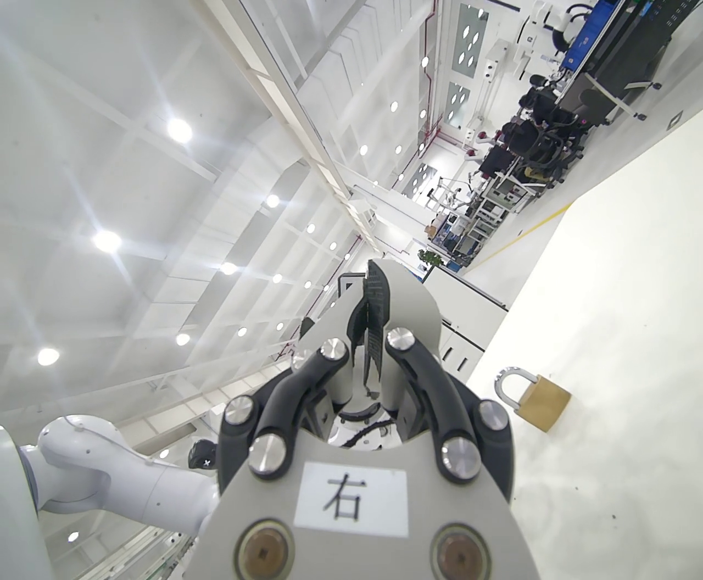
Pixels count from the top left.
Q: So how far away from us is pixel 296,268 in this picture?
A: About 564.5cm.
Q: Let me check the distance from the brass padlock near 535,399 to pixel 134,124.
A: About 329.4cm.
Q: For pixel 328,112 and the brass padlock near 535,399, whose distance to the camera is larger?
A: Pixel 328,112.
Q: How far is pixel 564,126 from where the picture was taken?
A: About 378.6cm.
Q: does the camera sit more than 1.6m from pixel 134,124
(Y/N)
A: Y.
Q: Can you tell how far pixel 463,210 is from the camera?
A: About 599.9cm.
